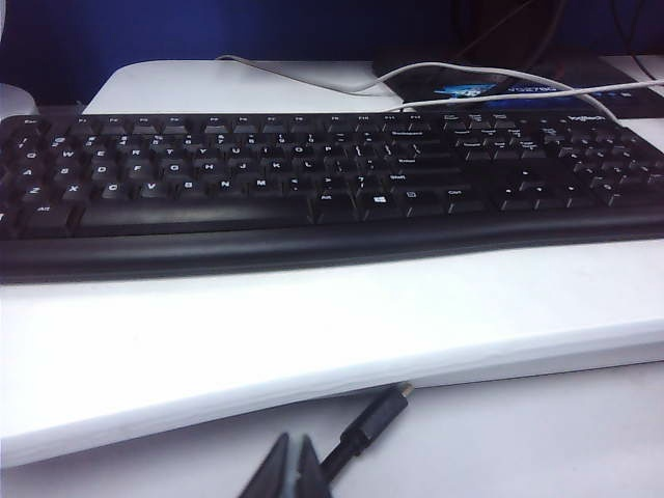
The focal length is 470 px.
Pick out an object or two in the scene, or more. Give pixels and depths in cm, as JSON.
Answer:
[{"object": "loose black connector", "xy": [371, 420], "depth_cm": 20.8}, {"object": "keyboard", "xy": [310, 176], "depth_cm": 26.8}]

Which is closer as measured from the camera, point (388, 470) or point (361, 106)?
point (388, 470)

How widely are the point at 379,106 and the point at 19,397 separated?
0.341m

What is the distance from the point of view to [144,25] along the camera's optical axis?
514mm

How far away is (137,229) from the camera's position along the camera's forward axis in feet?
0.764

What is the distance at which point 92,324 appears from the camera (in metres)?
0.208

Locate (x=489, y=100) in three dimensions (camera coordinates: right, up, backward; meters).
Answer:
(0.128, 0.130, -0.409)

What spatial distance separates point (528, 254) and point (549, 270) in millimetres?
15

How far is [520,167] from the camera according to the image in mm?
291

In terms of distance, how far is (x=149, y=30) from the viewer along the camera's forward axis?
51.7 cm

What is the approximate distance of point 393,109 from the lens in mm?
406

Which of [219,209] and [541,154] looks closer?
[219,209]

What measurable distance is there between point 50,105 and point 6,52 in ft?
0.220

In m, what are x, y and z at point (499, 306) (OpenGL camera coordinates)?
(0.075, -0.027, -0.223)

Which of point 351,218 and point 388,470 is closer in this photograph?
point 388,470

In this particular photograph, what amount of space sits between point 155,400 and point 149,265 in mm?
74

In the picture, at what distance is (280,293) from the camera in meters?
0.226

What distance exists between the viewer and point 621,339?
0.216m
